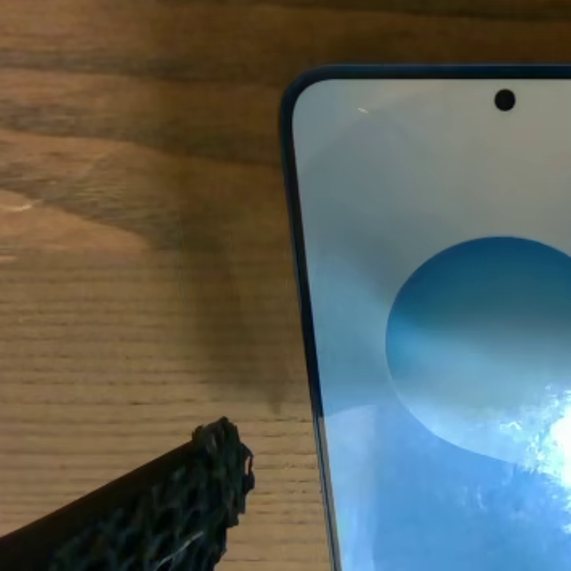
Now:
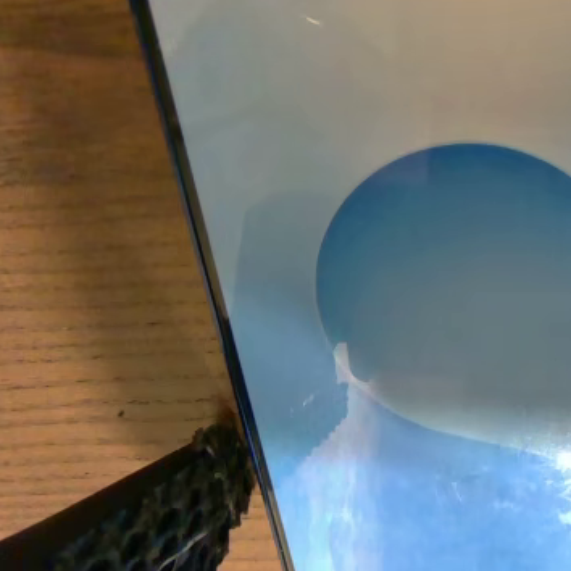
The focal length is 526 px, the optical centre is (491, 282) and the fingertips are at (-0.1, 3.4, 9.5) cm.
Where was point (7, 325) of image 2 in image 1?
[140, 353]
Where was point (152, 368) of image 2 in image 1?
[245, 395]
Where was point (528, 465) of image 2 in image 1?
[538, 481]
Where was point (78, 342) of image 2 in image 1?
[190, 369]
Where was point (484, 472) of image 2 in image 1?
[503, 486]
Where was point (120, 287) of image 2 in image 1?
[230, 329]
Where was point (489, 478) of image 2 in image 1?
[507, 492]
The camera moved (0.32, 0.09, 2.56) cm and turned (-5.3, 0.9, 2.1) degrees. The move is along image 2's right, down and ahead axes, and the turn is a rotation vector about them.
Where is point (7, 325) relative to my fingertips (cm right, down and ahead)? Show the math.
In image 1: (140, 353)
Lens distortion: small
Corrected for the turn = (140, 353) rotated by (5.3, -0.9, -2.1) degrees = (133, 317)
Disparity in x = 133 - 7 = 126 px
Pixels from centre = 133 - 491 = -358 px
Depth = (focal length * move right - pixels from centre * move ahead) / disparity = (526 * 0.32 - (-358) * 2.56) / 126 = (168.32 - (-916.48)) / 126 = 1084.8 / 126 = 8.6 cm
Right of the camera = (x - centre x) * depth / focal length = (7 - 491) * 8.6 / 526 = -7.9 cm
Down from the camera = (y - centre y) * depth / focal length = (325 - 282) * 8.6 / 526 = 0.7 cm
Offset = (right, down, depth) - fingertips = (-7.9, 0.7, 8.6) - (-0.1, 3.4, 9.5) = (-7.8, -2.7, -0.9) cm
Between the fingers? no
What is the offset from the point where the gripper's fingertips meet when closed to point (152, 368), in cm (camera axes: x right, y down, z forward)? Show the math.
In image 1: (245, 395)
Lens distortion: small
Corrected for the turn = (245, 395) rotated by (5.3, -0.9, -2.1) degrees = (242, 355)
Disparity in x = 242 - 152 = 90 px
Pixels from centre = 242 - 491 = -249 px
Depth = (focal length * move right - pixels from centre * move ahead) / disparity = (526 * 0.32 - (-249) * 2.56) / 90 = (168.32 - (-637.44)) / 90 = 805.76 / 90 = 9.0 cm
Right of the camera = (x - centre x) * depth / focal length = (152 - 491) * 9.0 / 526 = -5.8 cm
Down from the camera = (y - centre y) * depth / focal length = (368 - 282) * 9.0 / 526 = 1.5 cm
Offset = (right, down, depth) - fingertips = (-5.8, 1.5, 9.0) - (-0.1, 3.4, 9.5) = (-5.7, -1.9, -0.5) cm
Between the fingers? no
